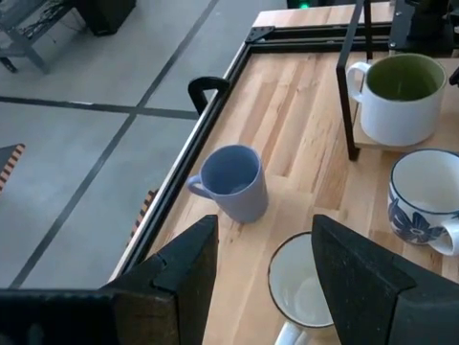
Q: is the robot's hand on the left or right of the white mug at pixel column 409, row 103 in this shot?
A: left
Q: Imagine sliding the blue-grey mug at pixel column 229, row 177 to where the white mug at pixel column 409, row 103 is: how far left/right, up/down and forward/back does it go, by the camera's axes? In millimetres, please.
A: right by 219 mm, up by 89 mm and back by 109 mm
